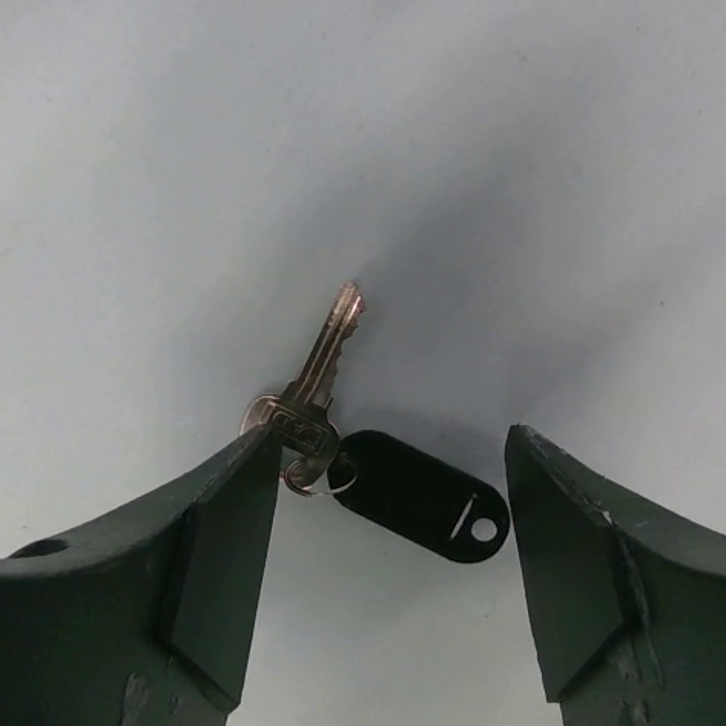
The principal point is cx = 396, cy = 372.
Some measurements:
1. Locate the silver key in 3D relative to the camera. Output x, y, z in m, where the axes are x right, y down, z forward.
-0.024, 0.010, 0.149
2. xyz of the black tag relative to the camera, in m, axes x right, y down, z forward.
0.002, 0.031, 0.155
